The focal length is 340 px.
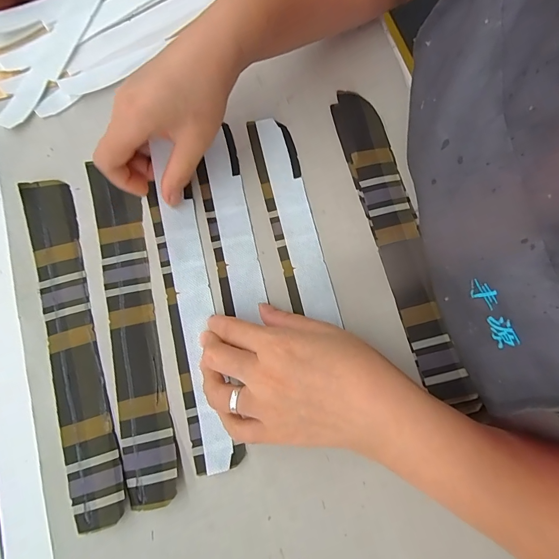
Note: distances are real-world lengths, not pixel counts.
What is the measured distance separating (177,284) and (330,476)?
0.591 feet

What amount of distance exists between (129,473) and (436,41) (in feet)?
1.14

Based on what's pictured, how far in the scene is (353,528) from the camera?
235 millimetres

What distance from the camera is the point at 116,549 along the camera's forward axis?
0.741 ft

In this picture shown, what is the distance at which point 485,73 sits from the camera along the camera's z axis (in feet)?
0.57

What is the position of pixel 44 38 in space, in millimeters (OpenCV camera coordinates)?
(-217, -223, 318)

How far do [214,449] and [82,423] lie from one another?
96mm

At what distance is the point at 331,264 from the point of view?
280mm

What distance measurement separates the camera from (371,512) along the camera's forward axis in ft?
0.78

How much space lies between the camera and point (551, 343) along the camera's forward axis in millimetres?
158

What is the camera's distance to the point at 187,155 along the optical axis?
0.25 m

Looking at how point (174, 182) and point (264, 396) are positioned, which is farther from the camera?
point (174, 182)

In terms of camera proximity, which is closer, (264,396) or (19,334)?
(264,396)

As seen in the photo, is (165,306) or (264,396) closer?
(264,396)

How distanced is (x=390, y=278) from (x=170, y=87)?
0.675 ft

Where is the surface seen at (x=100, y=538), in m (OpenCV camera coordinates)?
(-0.118, 0.170, 0.226)

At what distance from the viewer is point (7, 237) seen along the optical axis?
0.911 feet

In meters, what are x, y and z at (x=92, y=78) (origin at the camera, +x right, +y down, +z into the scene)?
(-0.166, -0.178, 0.306)

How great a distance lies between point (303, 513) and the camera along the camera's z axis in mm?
237

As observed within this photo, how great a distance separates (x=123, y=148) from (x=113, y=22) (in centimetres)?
18.4

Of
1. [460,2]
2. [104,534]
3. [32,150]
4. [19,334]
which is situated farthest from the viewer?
[32,150]

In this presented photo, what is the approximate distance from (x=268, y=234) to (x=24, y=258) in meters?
0.19

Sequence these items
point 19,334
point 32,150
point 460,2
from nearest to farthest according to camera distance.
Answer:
point 460,2, point 19,334, point 32,150
